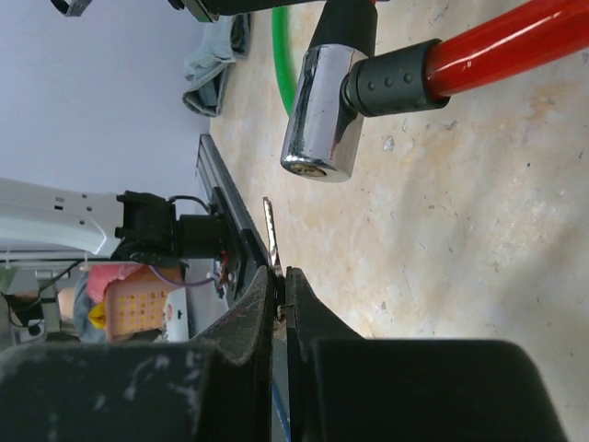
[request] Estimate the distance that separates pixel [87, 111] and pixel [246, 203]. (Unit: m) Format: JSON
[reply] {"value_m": 0.413}
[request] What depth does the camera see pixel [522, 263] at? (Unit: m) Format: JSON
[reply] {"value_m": 0.131}
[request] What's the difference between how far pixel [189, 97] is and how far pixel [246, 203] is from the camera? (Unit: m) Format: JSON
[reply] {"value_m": 0.105}
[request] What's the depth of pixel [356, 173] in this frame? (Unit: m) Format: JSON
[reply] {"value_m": 0.229}
